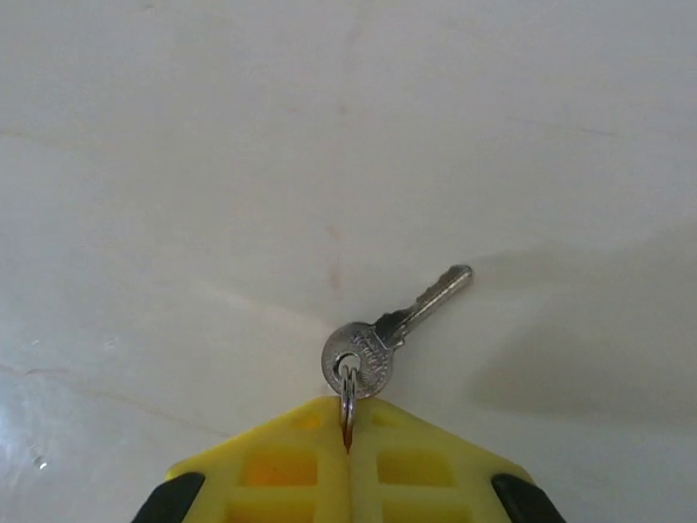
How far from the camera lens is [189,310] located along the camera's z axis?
11.0 centimetres

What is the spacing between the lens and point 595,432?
3.43 inches

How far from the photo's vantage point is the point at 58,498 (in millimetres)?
134

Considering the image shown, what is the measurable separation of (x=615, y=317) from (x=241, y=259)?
0.246 feet

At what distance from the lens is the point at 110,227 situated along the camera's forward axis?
4.45 inches

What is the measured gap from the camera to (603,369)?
8.5 centimetres

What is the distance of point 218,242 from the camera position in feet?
0.343

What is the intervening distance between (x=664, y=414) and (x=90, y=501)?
144mm

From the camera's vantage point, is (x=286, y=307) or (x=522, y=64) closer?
(x=522, y=64)

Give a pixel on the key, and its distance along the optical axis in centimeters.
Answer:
(403, 324), 9.4 centimeters

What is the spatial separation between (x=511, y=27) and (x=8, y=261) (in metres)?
0.136

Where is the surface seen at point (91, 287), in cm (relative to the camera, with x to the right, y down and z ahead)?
(-6.6, 0.7, 11.8)

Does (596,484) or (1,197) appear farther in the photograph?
(1,197)

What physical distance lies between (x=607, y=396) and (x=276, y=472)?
0.060 metres

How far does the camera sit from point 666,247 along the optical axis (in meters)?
0.079

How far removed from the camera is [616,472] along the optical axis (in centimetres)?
8.7

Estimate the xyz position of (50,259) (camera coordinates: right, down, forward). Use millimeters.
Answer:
(-79, -1, 121)
